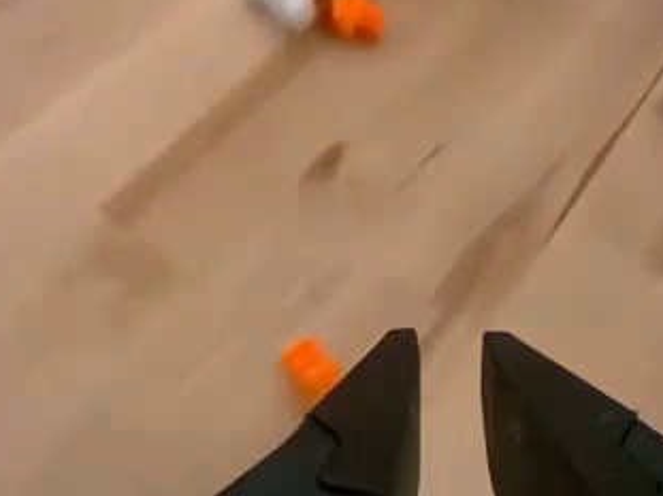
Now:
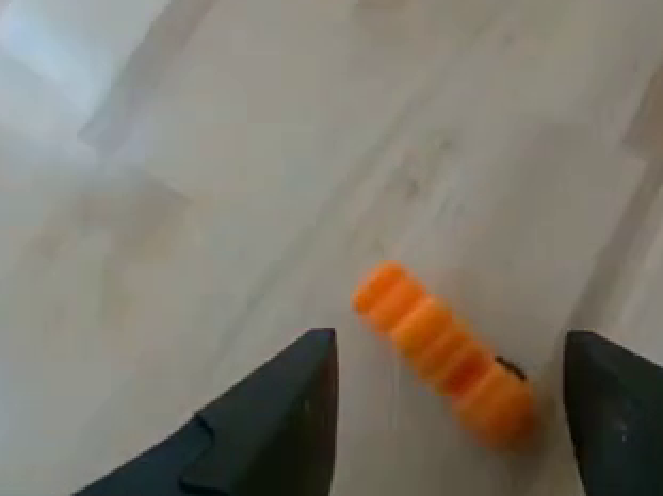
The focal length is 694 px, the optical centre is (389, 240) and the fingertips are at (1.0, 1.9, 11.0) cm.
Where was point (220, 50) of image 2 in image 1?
[208, 183]
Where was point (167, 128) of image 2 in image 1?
[168, 225]
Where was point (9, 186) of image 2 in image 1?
[44, 230]
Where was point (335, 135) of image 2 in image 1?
[276, 257]
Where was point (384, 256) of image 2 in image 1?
[298, 335]
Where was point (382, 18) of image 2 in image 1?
[313, 195]
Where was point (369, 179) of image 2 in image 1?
[293, 288]
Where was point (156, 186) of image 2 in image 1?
[156, 258]
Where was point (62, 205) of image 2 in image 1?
[82, 250]
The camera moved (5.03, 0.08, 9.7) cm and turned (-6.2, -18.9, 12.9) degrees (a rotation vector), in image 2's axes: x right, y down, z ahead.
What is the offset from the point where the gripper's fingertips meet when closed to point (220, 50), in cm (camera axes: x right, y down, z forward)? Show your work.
Match in image 1: (208, 183)
Lens distortion: small
Without the rotation = (208, 183) rotated by (6.2, 18.9, -12.9) degrees = (422, 125)
Parallax in x = 422 - 220 = 202 px
Pixels from centre = 422 - 389 = 33 px
Depth = (focal length * move right - pixels from centre * move ahead) / parallax = (694 * 5.03 - 33 * 9.7) / 202 = (3490.82 - 320.1) / 202 = 3170.72 / 202 = 15.7 cm
Right of the camera = (x - centre x) * depth / focal length = (220 - 389) * 15.7 / 694 = -3.8 cm
Down from the camera = (y - centre y) * depth / focal length = (50 - 240) * 15.7 / 694 = -4.3 cm
Offset = (right, down, depth) - fingertips = (-3.8, -4.3, 15.7) - (1.0, 1.9, 11.0) = (-4.8, -6.2, 4.7) cm
Between the fingers? no
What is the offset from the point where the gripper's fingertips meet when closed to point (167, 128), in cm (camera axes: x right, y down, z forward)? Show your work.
Match in image 1: (168, 225)
Lens distortion: small
Without the rotation = (168, 225) rotated by (6.2, 18.9, -12.9) degrees = (396, 174)
Parallax in x = 396 - 167 = 229 px
Pixels from centre = 396 - 389 = 7 px
Depth = (focal length * move right - pixels from centre * move ahead) / parallax = (694 * 5.03 - 7 * 9.7) / 229 = (3490.82 - 67.9) / 229 = 3422.92 / 229 = 14.9 cm
Right of the camera = (x - centre x) * depth / focal length = (167 - 389) * 14.9 / 694 = -4.8 cm
Down from the camera = (y - centre y) * depth / focal length = (128 - 240) * 14.9 / 694 = -2.4 cm
Offset = (right, down, depth) - fingertips = (-4.8, -2.4, 14.9) - (1.0, 1.9, 11.0) = (-5.8, -4.3, 3.9) cm
Between the fingers? no
